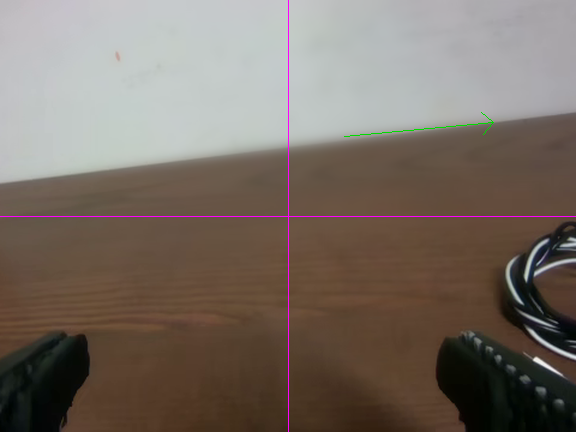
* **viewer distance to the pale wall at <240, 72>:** 0.548 meters
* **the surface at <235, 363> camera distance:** 0.287 meters
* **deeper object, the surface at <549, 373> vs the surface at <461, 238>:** the surface at <461, 238>
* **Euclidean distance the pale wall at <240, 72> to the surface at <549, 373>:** 0.540 meters
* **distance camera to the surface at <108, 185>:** 0.567 meters
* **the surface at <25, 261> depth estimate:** 0.421 meters
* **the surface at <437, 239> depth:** 0.386 meters
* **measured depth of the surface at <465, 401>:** 0.094 meters
